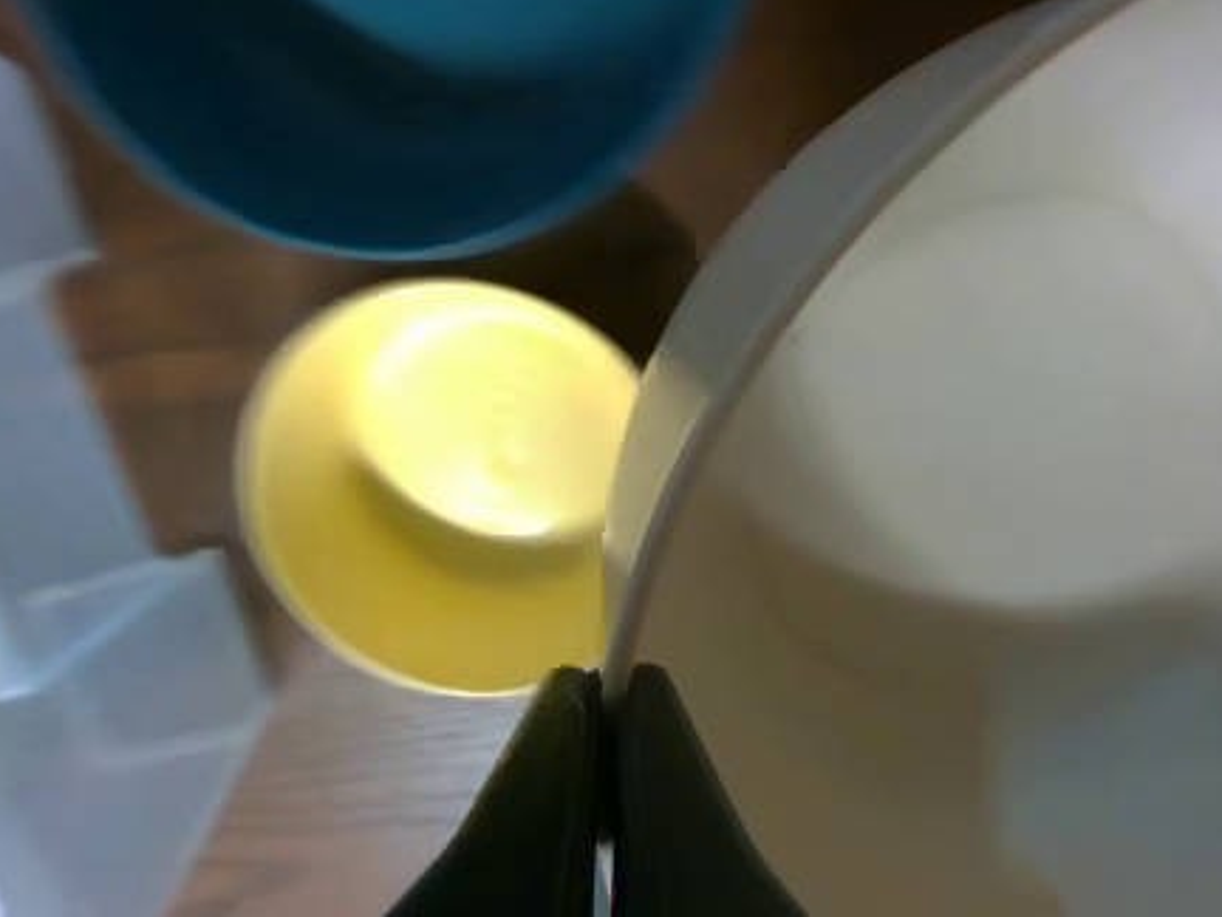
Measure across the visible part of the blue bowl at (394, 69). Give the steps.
Actual span ~ 14.2 cm
Opposite edges: (72, 79), (702, 79)
Span in pixels = 702 - 72 = 630 px
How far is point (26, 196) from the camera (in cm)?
27.8
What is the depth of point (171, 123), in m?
0.220
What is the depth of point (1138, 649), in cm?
15.5
